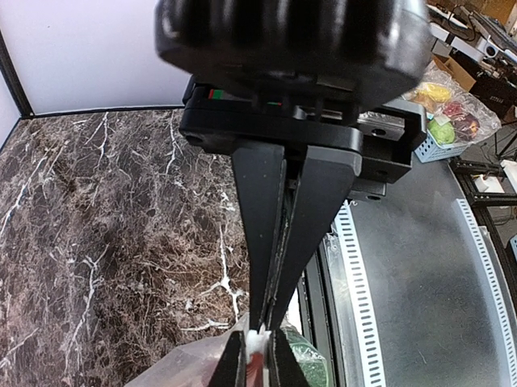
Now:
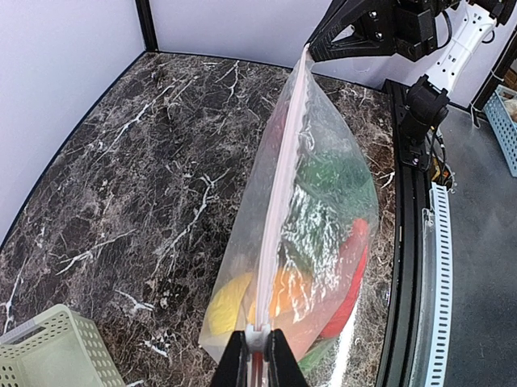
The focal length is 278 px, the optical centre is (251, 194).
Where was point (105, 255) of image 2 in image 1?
[20, 360]
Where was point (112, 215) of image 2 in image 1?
[15, 317]
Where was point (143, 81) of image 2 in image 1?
[18, 156]
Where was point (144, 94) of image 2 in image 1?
[20, 173]
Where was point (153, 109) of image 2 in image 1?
[29, 189]
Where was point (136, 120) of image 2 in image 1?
[16, 206]
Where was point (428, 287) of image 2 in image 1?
[345, 317]
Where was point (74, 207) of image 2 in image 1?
out of view
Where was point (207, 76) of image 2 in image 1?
[77, 138]
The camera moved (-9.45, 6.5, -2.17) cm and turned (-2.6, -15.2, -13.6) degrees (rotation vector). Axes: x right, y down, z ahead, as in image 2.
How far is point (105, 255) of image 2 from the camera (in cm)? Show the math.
Same point in image 1: (20, 360)
Lens distortion: too large to triangulate
Depth by eye: about 40.2 cm
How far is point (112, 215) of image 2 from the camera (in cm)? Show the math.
Same point in image 1: (15, 317)
Lens distortion: too large to triangulate
Depth by eye: about 44.0 cm
